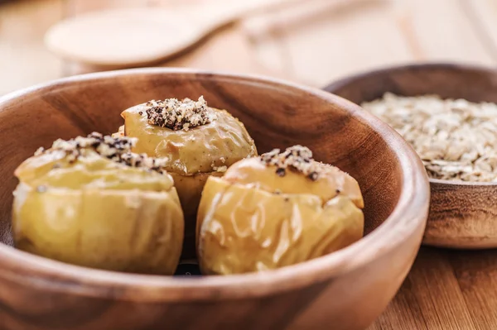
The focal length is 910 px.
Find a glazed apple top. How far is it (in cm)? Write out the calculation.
Pixel: (94, 165)
Edges: (21, 164), (171, 177)
Span in pixels = √((171 - 21)² + (177 - 164)²) = 151 px
Physical span ≈ 6.3 cm
Distance = focal length × physical span / span in pixels = 910 × 6.3 / 151 = 38.0 cm
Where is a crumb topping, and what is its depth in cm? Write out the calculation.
Pixel: (106, 150)
Edges: (38, 149), (164, 160)
Span in pixels = √((164 - 38)² + (160 - 149)²) = 126 px
Physical span ≈ 5.4 cm
Distance = focal length × physical span / span in pixels = 910 × 5.4 / 126 = 39.0 cm
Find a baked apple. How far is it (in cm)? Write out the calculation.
Pixel: (98, 206)
Edges: (19, 184), (181, 231)
Span in pixels = √((181 - 19)² + (231 - 184)²) = 169 px
Physical span ≈ 6.9 cm
Distance = focal length × physical span / span in pixels = 910 × 6.9 / 169 = 37.2 cm
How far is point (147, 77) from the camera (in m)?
0.48
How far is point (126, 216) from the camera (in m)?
0.36
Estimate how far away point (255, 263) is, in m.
0.38
